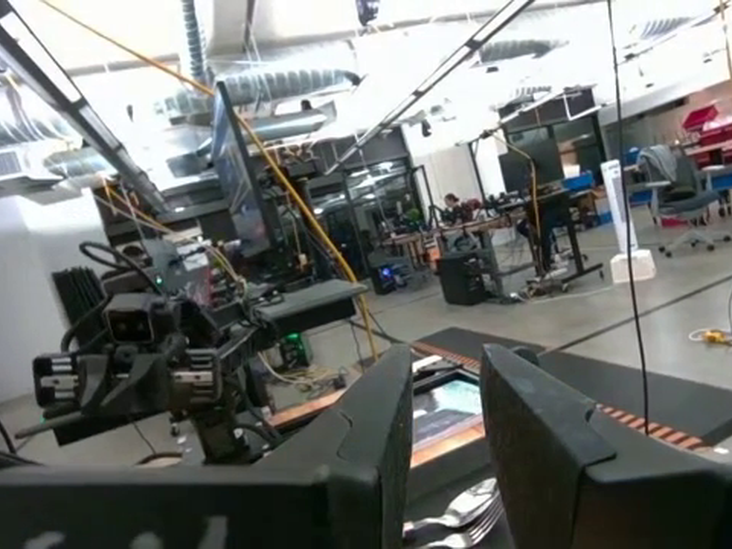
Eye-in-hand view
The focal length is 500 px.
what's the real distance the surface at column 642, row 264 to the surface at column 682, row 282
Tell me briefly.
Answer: The distance is about 44 cm.
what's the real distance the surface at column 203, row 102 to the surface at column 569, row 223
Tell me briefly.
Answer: The distance is about 353 cm.
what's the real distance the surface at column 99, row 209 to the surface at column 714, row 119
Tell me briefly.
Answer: The distance is about 605 cm.
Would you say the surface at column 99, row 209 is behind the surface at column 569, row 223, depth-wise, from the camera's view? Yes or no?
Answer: yes
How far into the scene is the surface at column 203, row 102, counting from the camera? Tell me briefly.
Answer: Depth: 450 cm.
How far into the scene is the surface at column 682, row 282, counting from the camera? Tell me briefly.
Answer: About 375 cm.
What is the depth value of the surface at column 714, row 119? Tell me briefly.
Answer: 422 cm, roughly.
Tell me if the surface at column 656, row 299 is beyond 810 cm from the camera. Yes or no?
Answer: no
